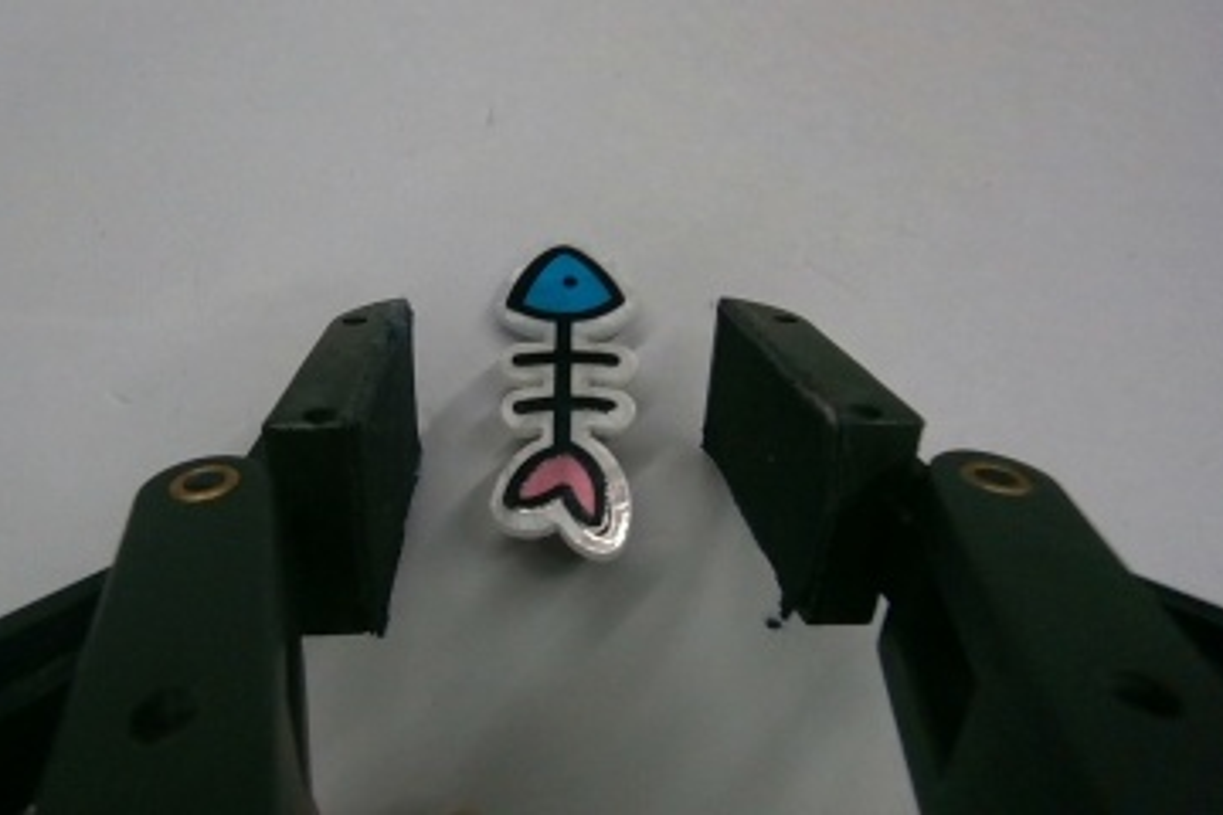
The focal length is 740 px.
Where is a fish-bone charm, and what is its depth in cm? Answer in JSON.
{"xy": [565, 494], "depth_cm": 9.9}
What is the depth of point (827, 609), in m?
0.078
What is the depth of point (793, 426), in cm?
7.9
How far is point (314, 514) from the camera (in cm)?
7.1
